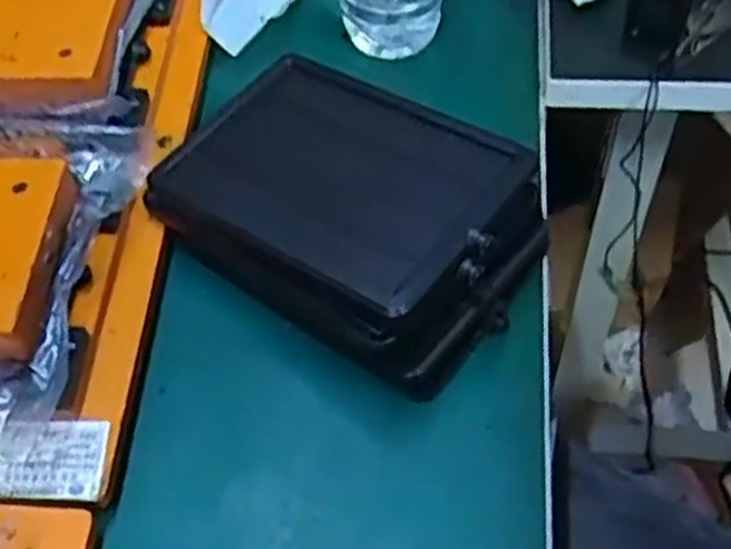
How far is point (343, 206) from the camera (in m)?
0.42
